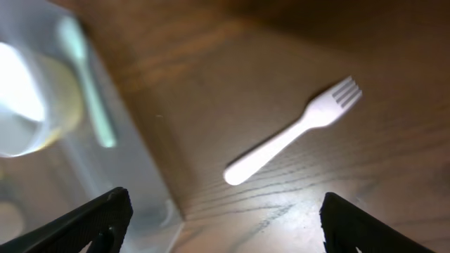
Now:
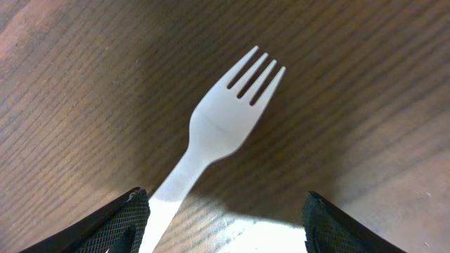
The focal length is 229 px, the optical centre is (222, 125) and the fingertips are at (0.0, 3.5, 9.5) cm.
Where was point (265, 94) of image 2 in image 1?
[349, 103]
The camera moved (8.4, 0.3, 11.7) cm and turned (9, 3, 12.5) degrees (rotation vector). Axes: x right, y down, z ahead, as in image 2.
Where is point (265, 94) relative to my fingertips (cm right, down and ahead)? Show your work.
Same point in image 1: (349, 103)
Lens distortion: small
With the camera's turn undone = (349, 103) rotated by (-9, -3, -12.5) degrees = (329, 114)
Shift in x = 329 - 265 = 64 px
Pixels from centre = 329 - 222 = 107 px
Depth = (focal length · move right - pixels from centre · move ahead) / shift = (229 · 8.4 - 107 · 11.7) / 64 = (1923.6 - 1251.9) / 64 = 671.7 / 64 = 10.5 cm
Right of the camera = (x - centre x) · depth / focal length = (265 - 222) · 10.5 / 229 = 2.0 cm
Down from the camera = (y - centre y) · depth / focal length = (94 - 125) · 10.5 / 229 = -1.4 cm
Offset = (right, down, depth) - fingertips = (2.0, -1.4, 10.5) - (0.0, 3.5, 9.5) = (2.0, -4.9, 1.0) cm
Is that point where the fingertips would close? no
